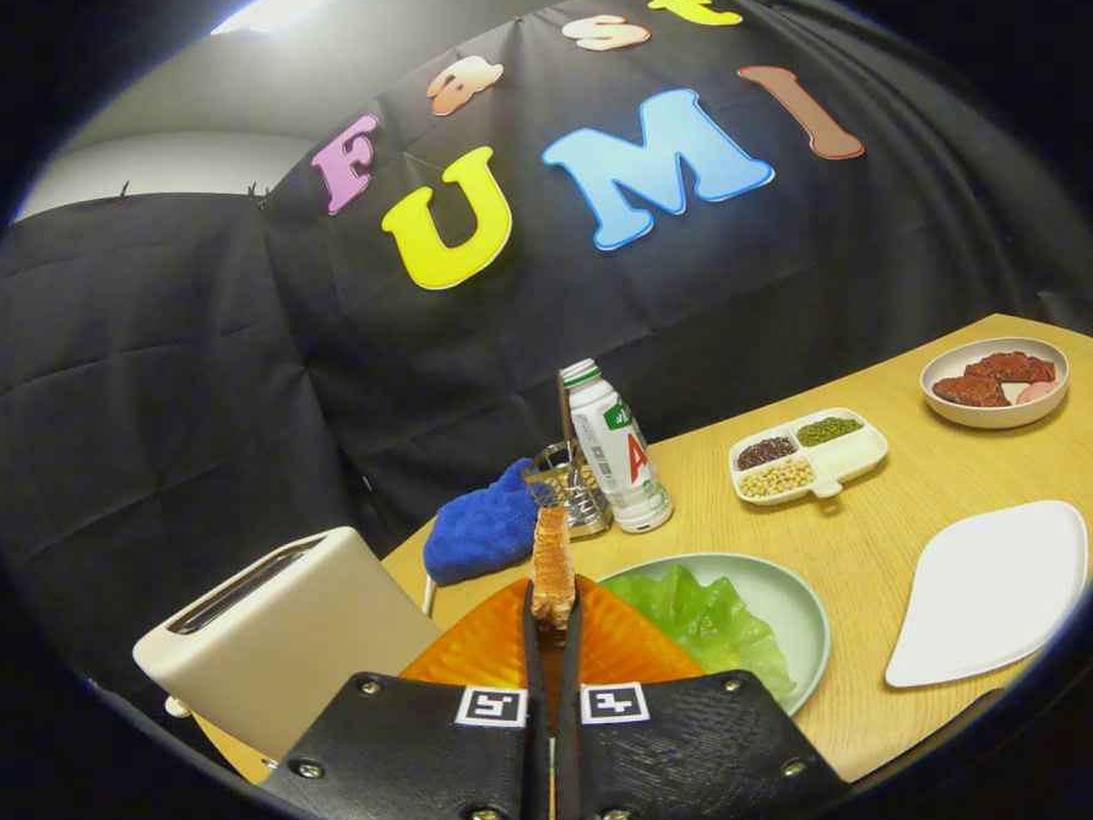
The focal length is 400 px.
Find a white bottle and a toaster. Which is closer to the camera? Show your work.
White bottle: at (619, 447), depth ≈ 38.6 cm
Toaster: at (287, 644), depth ≈ 13.8 cm
Depths: 13.8 < 38.6
Answer: toaster
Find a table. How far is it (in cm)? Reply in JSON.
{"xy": [864, 552], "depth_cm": 20.7}
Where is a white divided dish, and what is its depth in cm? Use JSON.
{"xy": [857, 455], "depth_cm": 31.2}
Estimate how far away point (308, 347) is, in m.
0.977
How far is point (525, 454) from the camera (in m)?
0.847
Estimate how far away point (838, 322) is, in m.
0.548
